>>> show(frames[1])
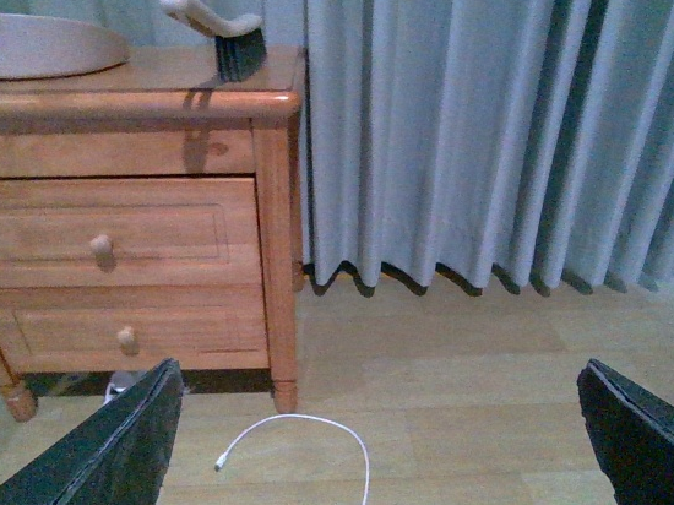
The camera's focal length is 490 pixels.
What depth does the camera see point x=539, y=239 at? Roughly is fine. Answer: ~101 centimetres
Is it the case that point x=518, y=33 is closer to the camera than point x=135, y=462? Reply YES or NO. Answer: NO
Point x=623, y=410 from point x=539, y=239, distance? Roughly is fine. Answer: ~100 centimetres
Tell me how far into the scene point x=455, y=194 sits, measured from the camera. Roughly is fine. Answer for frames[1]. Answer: ~97 centimetres
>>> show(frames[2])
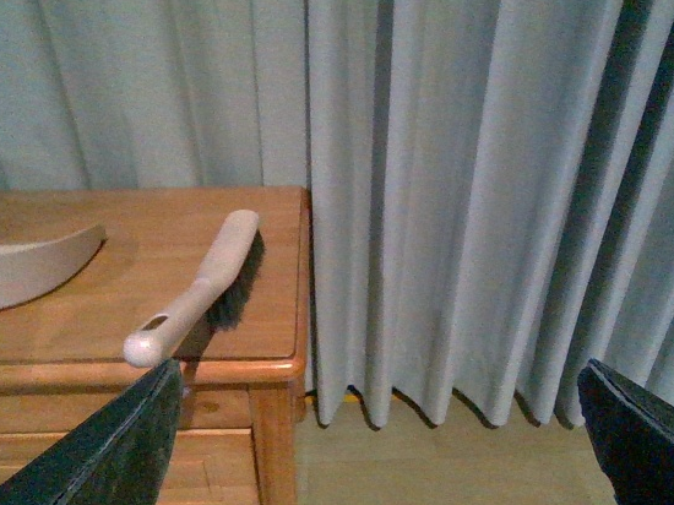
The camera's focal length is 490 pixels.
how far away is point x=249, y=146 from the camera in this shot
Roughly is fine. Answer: ~77 centimetres
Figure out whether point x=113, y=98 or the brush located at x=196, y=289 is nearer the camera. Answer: The brush located at x=196, y=289
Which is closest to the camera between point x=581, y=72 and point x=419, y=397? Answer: Point x=581, y=72
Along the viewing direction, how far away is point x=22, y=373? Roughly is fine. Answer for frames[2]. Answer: ~42 centimetres
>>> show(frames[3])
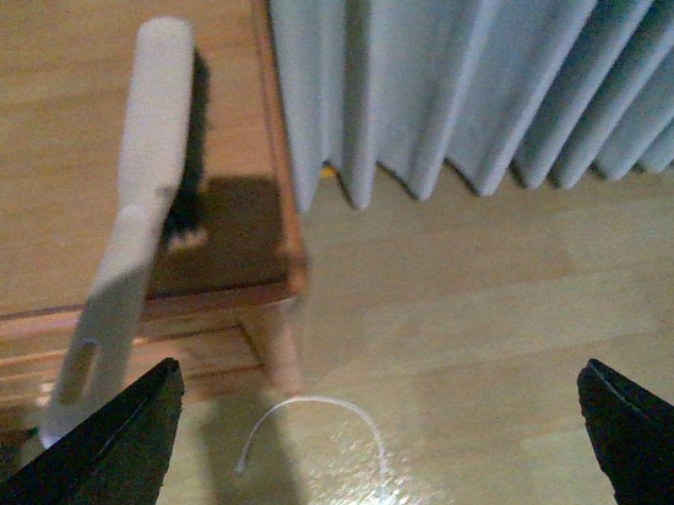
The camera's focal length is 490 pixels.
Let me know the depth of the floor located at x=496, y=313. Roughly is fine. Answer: ~88 centimetres
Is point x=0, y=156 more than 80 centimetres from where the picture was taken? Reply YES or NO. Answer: NO
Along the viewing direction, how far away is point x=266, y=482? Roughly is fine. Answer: ~73 centimetres
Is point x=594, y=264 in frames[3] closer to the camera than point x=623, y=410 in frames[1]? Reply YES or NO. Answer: NO
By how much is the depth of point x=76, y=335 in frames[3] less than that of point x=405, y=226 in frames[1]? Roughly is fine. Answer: 78 centimetres
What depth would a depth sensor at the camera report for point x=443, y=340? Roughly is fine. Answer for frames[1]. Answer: ~99 centimetres
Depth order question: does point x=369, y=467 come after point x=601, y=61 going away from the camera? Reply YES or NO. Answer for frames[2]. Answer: YES
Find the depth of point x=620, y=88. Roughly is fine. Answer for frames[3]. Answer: ~74 centimetres
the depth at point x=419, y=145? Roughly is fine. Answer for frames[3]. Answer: ~86 centimetres
